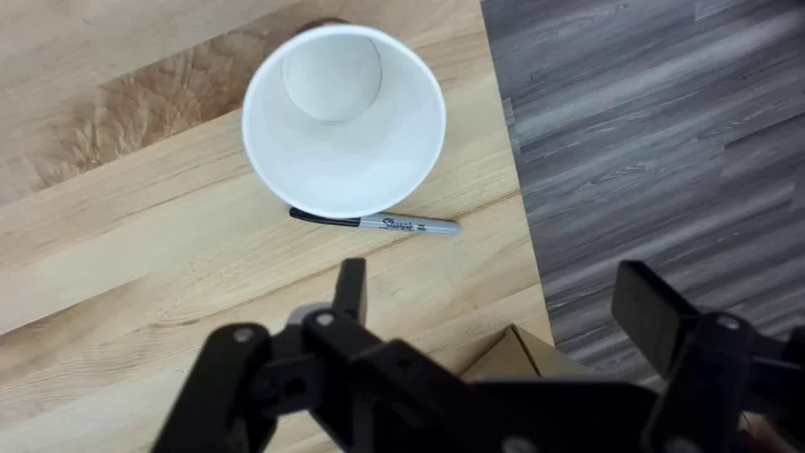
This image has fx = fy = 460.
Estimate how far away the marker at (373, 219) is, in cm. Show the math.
True span ≈ 13.6 cm
Edges: (289, 213), (461, 227)
Span in the image = √((461 − 289)² + (227 − 213)²) = 173 px
Distance = focal length × true span ÷ span in the image = 460 × 13.6 ÷ 173 = 36.2 cm
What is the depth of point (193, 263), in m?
0.345
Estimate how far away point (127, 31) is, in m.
0.256
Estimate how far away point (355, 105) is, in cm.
29.7
